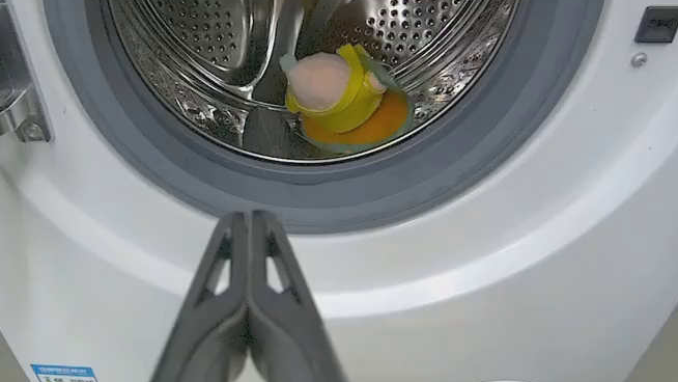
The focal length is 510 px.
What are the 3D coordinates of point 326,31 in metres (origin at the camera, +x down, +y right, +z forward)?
(-0.215, -0.021, 0.691)

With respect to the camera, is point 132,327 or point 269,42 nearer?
point 132,327

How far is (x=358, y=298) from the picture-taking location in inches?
17.77

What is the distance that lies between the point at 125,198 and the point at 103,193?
18mm

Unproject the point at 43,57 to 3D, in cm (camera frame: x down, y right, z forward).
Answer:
(-9.1, -20.1, 31.7)

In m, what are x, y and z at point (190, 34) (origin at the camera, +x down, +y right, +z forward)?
(-0.210, -0.201, 0.658)

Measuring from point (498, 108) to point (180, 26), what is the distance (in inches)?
17.96

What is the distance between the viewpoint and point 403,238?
1.386 feet

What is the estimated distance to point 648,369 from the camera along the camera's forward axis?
70.3 cm

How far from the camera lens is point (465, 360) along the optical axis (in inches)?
19.36

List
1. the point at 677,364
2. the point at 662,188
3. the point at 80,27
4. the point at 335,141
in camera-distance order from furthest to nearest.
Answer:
the point at 677,364 > the point at 335,141 > the point at 662,188 > the point at 80,27

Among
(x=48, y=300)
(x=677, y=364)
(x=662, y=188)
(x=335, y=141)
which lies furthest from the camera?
(x=677, y=364)

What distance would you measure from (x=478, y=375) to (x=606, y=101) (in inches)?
11.14

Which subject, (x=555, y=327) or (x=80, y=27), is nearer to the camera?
(x=80, y=27)

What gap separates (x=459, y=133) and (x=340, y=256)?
137mm

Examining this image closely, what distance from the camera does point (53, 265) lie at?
1.318 feet

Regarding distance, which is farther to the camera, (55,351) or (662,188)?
(55,351)

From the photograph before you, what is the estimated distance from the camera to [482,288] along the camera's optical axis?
43.0 centimetres

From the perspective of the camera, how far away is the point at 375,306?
0.447 metres

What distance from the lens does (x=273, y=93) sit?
72.5cm

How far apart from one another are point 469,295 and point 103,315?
0.325 meters

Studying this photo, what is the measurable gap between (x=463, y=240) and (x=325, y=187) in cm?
12.0

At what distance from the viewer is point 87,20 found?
304 mm
